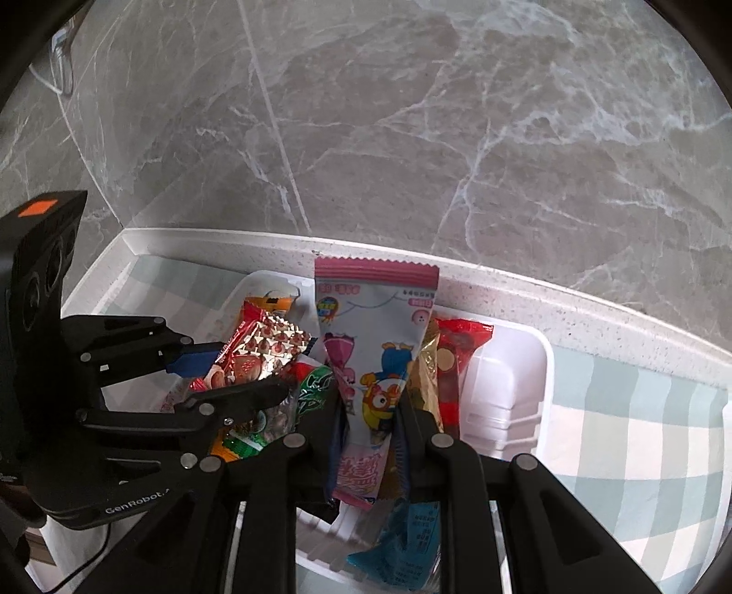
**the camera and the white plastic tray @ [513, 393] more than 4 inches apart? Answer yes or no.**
Yes.

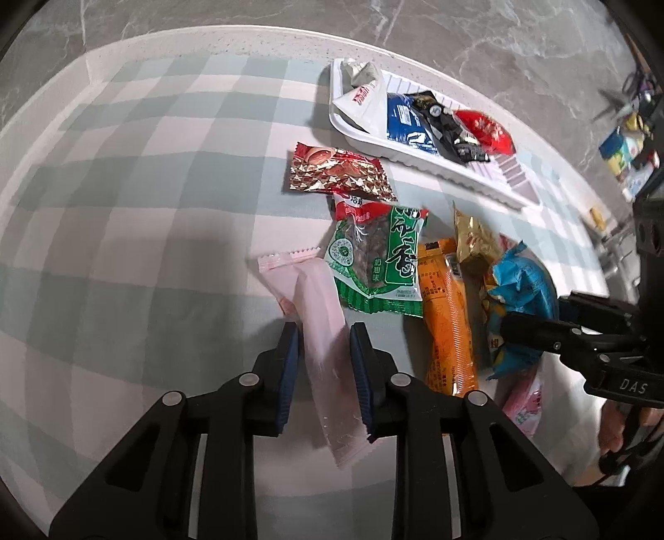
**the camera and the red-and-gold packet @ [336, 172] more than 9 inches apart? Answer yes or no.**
No.

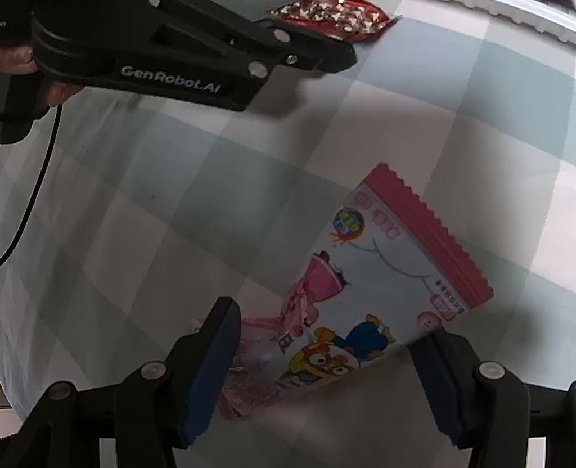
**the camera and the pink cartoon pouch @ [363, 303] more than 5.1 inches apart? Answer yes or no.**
No.

